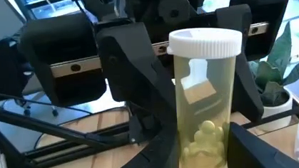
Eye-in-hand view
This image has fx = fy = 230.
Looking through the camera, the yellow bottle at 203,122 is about 9cm away.
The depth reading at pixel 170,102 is 13cm.
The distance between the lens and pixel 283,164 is 6cm.
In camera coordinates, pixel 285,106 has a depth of 48cm.
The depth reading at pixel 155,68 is 13cm.
